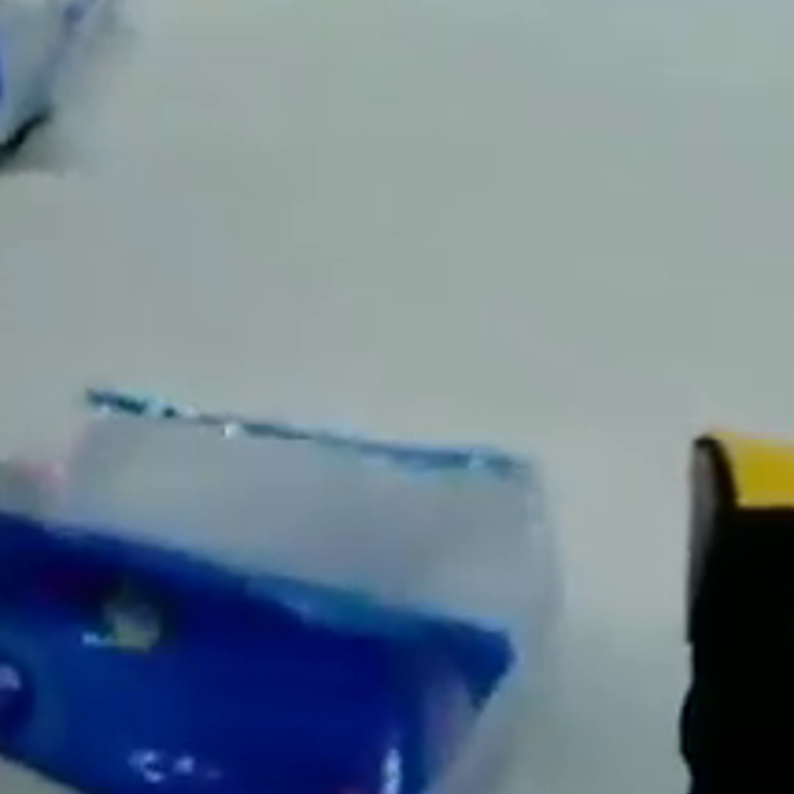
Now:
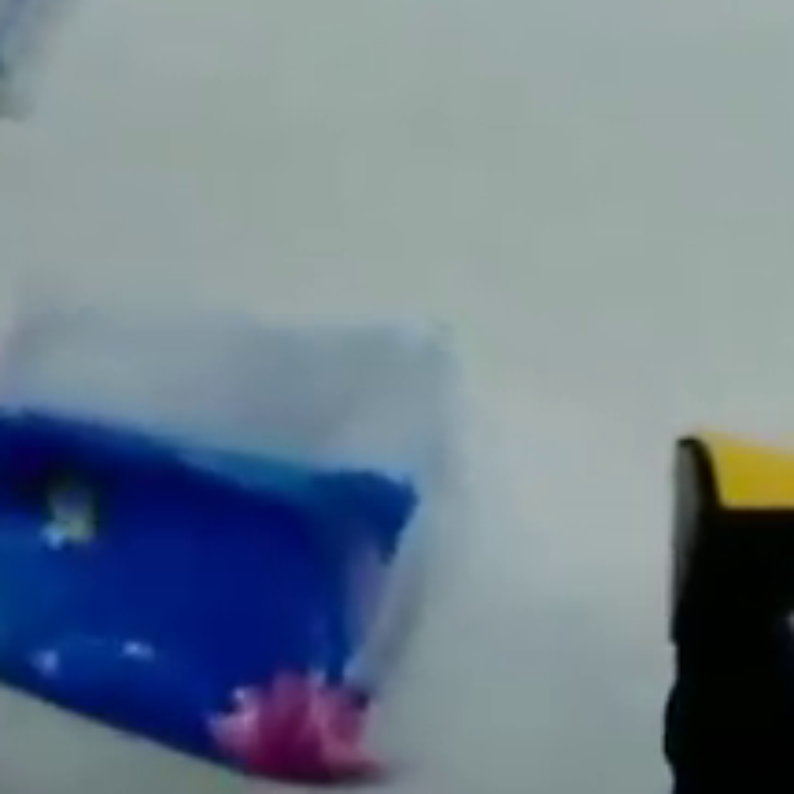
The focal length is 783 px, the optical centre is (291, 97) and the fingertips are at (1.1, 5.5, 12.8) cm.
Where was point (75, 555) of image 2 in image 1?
[134, 665]
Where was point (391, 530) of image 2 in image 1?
[483, 679]
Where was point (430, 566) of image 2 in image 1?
[522, 718]
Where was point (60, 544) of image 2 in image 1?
[115, 650]
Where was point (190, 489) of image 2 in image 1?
[265, 620]
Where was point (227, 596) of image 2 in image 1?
[297, 722]
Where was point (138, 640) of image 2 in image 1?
[200, 756]
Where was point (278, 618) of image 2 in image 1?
[350, 746]
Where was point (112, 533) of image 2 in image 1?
[176, 649]
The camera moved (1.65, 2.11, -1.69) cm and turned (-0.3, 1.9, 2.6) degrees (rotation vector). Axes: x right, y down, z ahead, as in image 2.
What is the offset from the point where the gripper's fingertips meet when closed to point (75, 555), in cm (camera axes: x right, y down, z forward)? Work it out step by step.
In image 1: (134, 665)
Lens distortion: too large to triangulate
Depth ≈ 15.4 cm
Right of the camera ≈ -5.0 cm
Down from the camera ≈ 10.6 cm
From the fingertips = (right, down, depth) - fingertips = (-5.0, 10.6, 15.4) - (1.1, 5.5, 12.8) = (-6.1, 5.1, 2.6) cm
Would the fingertips close on that exact spot? no
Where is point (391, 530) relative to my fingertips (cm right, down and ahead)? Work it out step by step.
In image 1: (483, 679)
Lens distortion: too large to triangulate
Depth ≈ 12.4 cm
Right of the camera ≈ 1.8 cm
Down from the camera ≈ 7.8 cm
From the fingertips = (right, down, depth) - fingertips = (1.8, 7.8, 12.4) - (1.1, 5.5, 12.8) = (0.7, 2.3, -0.4) cm
Would the fingertips close on that exact spot? no
